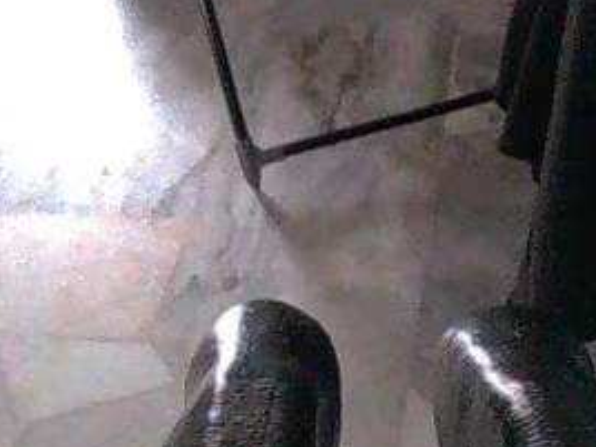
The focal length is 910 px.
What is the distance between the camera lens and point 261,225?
1166 millimetres

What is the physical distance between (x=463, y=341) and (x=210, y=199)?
1.140m

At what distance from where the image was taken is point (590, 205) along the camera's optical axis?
630 millimetres

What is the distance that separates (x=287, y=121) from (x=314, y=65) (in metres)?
0.134

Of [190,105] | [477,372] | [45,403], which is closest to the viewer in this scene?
[477,372]

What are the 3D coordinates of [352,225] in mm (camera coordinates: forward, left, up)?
(1142, -69, -5)

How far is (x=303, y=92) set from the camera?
137.3cm

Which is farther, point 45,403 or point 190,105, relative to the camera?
point 190,105

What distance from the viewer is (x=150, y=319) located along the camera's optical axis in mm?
1073

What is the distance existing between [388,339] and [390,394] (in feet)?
0.250

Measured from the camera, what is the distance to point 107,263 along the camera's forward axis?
1.152 m

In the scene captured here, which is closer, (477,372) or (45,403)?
(477,372)

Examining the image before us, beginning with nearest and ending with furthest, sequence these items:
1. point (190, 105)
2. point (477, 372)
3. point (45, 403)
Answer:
point (477, 372) → point (45, 403) → point (190, 105)

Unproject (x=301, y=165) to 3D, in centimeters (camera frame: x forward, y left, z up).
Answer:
(124.3, -0.5, 7.6)

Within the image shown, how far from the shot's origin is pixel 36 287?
3.735 feet

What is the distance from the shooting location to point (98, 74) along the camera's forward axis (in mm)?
1481

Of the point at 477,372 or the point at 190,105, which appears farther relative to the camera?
the point at 190,105

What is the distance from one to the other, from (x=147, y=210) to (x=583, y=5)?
757mm

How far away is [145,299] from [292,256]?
0.185m

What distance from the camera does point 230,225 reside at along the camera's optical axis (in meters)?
1.175

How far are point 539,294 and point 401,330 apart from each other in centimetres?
33.9

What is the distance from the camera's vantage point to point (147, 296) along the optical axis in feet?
3.604

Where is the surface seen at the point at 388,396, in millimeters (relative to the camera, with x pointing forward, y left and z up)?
(943, -95, -184)
